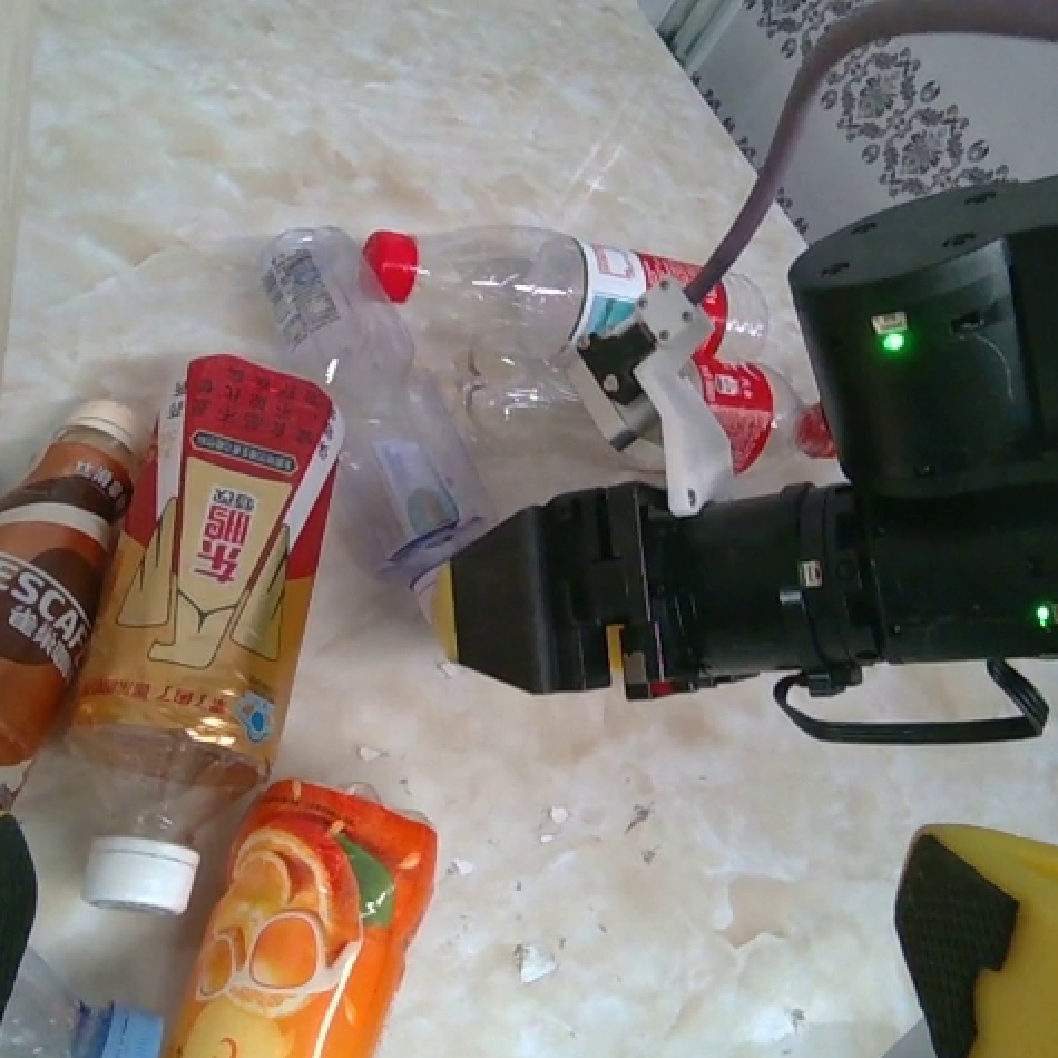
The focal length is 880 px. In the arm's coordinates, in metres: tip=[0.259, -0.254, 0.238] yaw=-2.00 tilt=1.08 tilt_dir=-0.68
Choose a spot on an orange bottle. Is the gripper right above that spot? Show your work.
Orange bottle: pixel (283, 925)
Where the gripper would land: (148, 1011)
Offset right in the picture ~ 0.023 m
Offset up in the picture ~ 0.018 m
Picture right, in the arm's axes = (cos(yaw), sin(yaw)) = (cos(-2.00), sin(-2.00)) = (-0.416, -0.909)
Picture up, in the arm's axes = (-sin(yaw), cos(yaw)) = (0.909, -0.416)
Move = offset right * picture right + offset up * picture up = 0.023 * (-0.416, -0.909) + 0.018 * (0.909, -0.416) = (0.007, -0.028) m
Goal = tip + move = (0.259, -0.254) + (0.007, -0.028) = (0.266, -0.282) m
Length of the move = sqrt(0.007**2 + (-0.028)**2) = 0.029 m
Lined up (within 0.02 m)? 0.029 >= 0.02, so no
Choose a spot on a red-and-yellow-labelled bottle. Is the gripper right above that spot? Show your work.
Red-and-yellow-labelled bottle: pixel (217, 557)
Where the gripper would land: (148, 1011)
Offset right in the picture ~ -0.011 m, after correcting for the viewing angle (in raw pixels, the point is right of the landing spot)
Offset up in the picture ~ 0.121 m
Picture right, in the arm's axes = (cos(yaw), sin(yaw)) = (cos(-2.00), sin(-2.00)) = (-0.416, -0.909)
Picture up, in the arm's axes = (-sin(yaw), cos(yaw)) = (0.909, -0.416)
Move = offset right * picture right + offset up * picture up = -0.011 * (-0.416, -0.909) + 0.121 * (0.909, -0.416) = (0.115, -0.040) m
Goal = tip + move = (0.259, -0.254) + (0.115, -0.040) = (0.374, -0.294) m
Length of the move = sqrt(0.115**2 + (-0.040)**2) = 0.122 m
Lined up (within 0.02 m)? 0.122 >= 0.02, so no
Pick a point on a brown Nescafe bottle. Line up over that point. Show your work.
Brown Nescafe bottle: pixel (5, 602)
Where the gripper would land: (148, 1011)
Offset right in the picture ~ -0.066 m
Offset up in the picture ~ 0.097 m
Picture right, in the arm's axes = (cos(yaw), sin(yaw)) = (cos(-2.00), sin(-2.00)) = (-0.416, -0.909)
Picture up, in the arm's axes = (-sin(yaw), cos(yaw)) = (0.909, -0.416)
Move = offset right * picture right + offset up * picture up = -0.066 * (-0.416, -0.909) + 0.097 * (0.909, -0.416) = (0.116, 0.020) m
Goal = tip + move = (0.259, -0.254) + (0.116, 0.020) = (0.375, -0.234) m
Length of the move = sqrt(0.116**2 + 0.020**2) = 0.118 m
Already lined up (within 0.02 m)? 0.118 >= 0.02, so no
